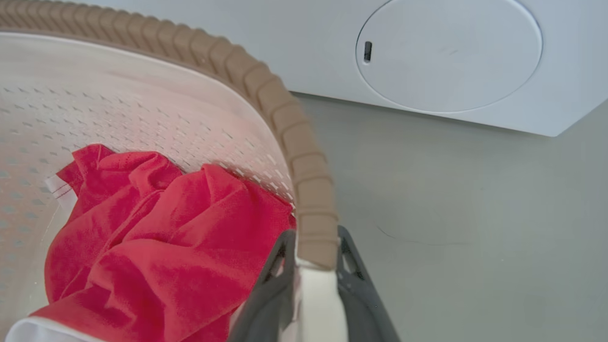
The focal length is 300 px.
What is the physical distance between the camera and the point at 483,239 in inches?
8.82

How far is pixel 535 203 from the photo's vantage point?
22.6 centimetres

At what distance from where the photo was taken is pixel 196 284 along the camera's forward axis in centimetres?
13.3

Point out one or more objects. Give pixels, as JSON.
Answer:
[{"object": "washing machine", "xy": [448, 45]}]

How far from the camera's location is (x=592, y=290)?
198 millimetres

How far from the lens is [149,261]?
5.43 inches

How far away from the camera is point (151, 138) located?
194mm

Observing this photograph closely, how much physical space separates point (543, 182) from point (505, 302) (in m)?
0.099

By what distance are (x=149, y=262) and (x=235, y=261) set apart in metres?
0.040

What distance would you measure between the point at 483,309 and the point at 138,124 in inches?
10.43

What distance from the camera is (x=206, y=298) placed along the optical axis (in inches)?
5.17

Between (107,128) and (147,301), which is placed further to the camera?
(107,128)

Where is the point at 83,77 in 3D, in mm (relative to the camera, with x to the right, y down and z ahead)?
(-115, -48, 163)

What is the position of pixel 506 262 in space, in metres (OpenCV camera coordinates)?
(0.152, 0.068, 0.216)

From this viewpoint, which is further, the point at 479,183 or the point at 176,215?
the point at 479,183

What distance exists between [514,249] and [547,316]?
51 mm

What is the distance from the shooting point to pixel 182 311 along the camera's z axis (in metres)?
0.128

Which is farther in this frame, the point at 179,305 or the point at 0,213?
the point at 0,213
